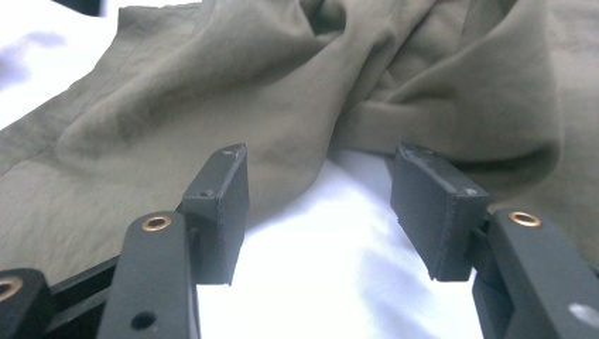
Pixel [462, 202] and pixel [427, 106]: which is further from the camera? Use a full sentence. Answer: Measured from the camera, the farther of pixel [462, 202] and pixel [427, 106] is pixel [427, 106].
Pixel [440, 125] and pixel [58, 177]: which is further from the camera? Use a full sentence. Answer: Measured from the camera, the farther of pixel [440, 125] and pixel [58, 177] is pixel [58, 177].
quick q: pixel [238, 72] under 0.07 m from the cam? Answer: no
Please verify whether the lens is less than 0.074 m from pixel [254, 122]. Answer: no
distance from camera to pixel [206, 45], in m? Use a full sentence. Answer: From the lens, pixel [206, 45] is about 0.151 m away.
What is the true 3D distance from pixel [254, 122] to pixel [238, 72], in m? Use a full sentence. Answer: A string stretched from pixel [254, 122] to pixel [238, 72] would measure 0.028 m.
